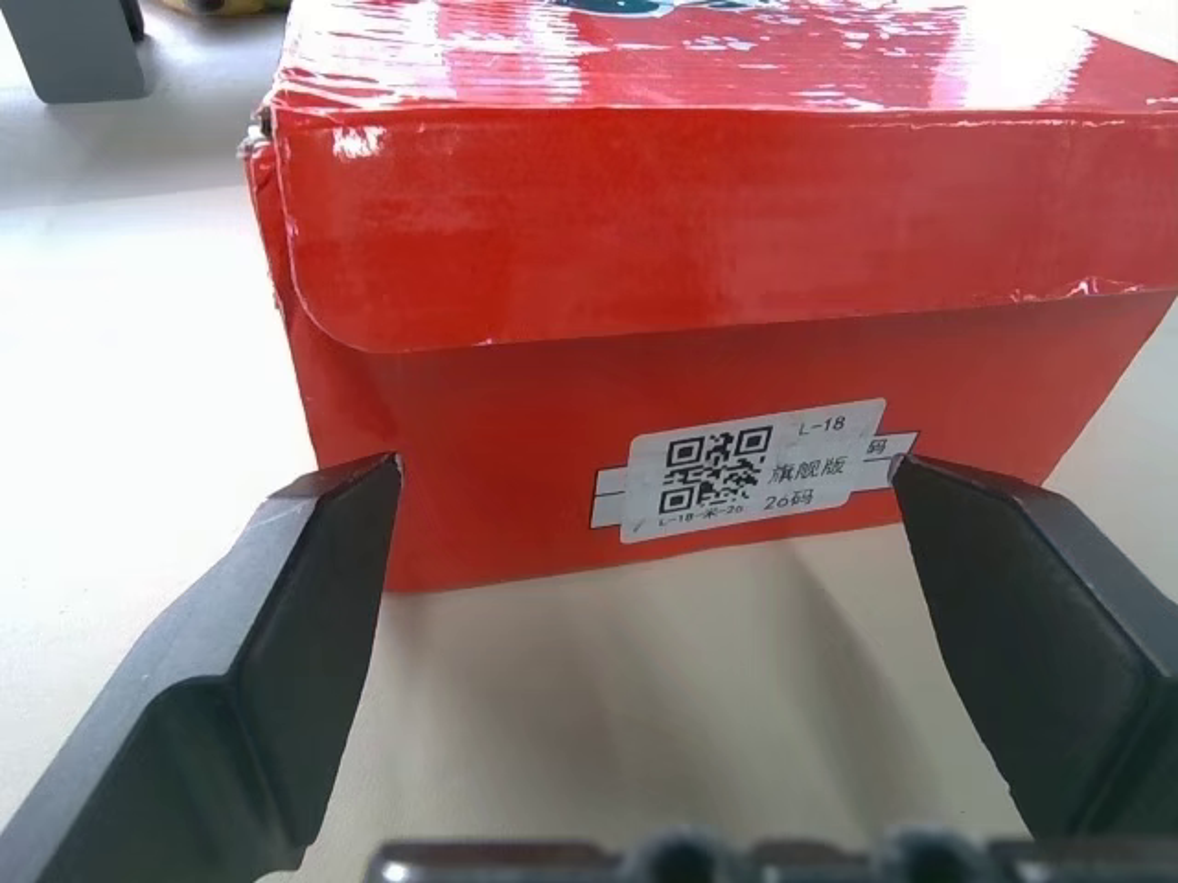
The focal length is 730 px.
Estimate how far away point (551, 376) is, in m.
0.101
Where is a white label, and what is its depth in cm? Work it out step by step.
Location: (775, 464)
Edge pixels: (624, 491), (865, 449)
Size in the image = √((865 − 624)² + (491 − 449)²) = 245 px
Actual size ≈ 4.3 cm
Depth = focal length × actual size / size in the image = 730 × 4.3 / 245 = 12.8 cm
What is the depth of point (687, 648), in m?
0.125
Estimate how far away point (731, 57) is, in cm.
10.9
